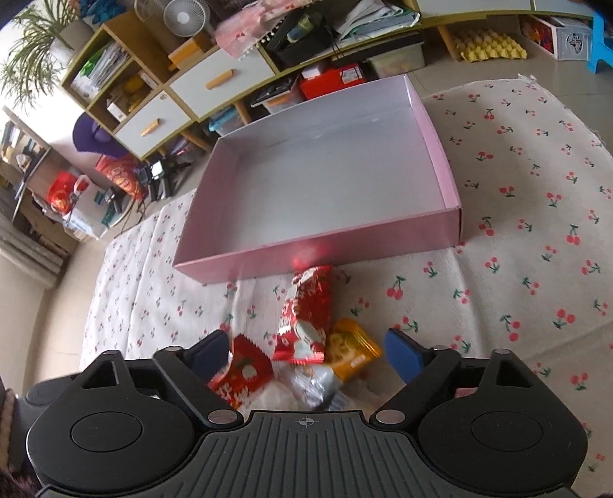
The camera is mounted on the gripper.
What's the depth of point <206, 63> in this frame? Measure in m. 0.770
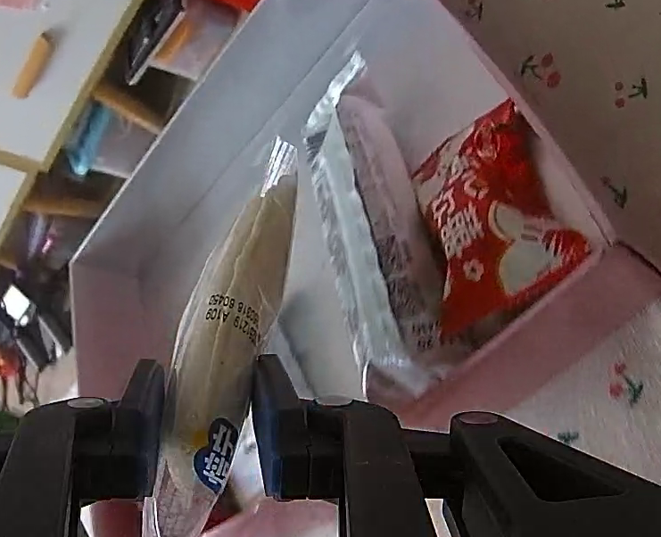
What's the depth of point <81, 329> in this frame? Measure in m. 0.341
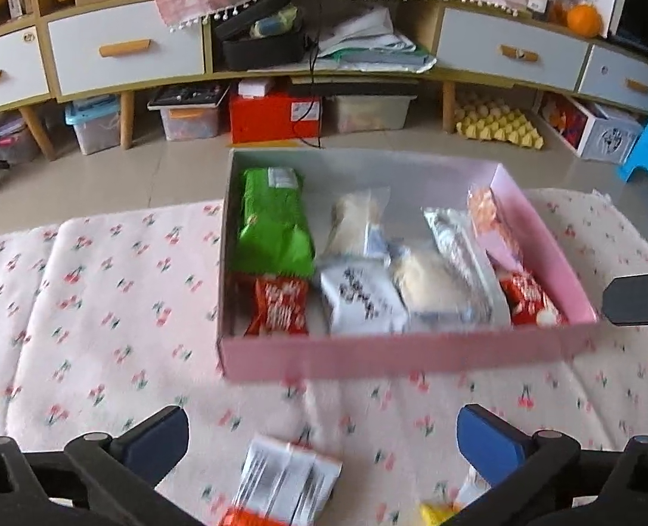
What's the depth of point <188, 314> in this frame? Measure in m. 0.289
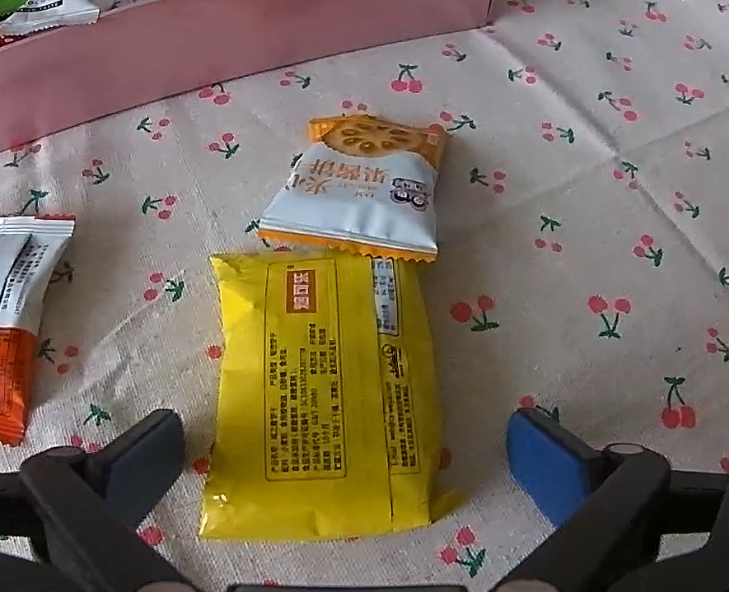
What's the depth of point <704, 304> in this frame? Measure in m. 0.180
